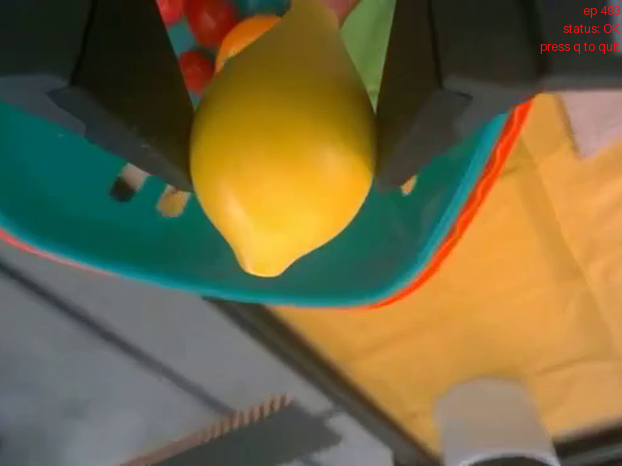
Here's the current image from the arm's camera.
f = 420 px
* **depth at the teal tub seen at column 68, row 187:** 9 inches.
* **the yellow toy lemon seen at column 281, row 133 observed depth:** 3 inches.
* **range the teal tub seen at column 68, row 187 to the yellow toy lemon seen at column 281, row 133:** 7 inches.
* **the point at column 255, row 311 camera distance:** 14 inches.
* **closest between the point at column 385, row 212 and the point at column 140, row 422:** The point at column 385, row 212.
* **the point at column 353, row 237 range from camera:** 9 inches.
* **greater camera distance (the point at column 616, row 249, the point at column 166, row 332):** The point at column 166, row 332.
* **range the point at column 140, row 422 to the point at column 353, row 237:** 90 inches.
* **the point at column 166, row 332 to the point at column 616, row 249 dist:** 66 inches.
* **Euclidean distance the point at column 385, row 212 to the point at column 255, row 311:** 6 inches.
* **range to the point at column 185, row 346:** 69 inches.
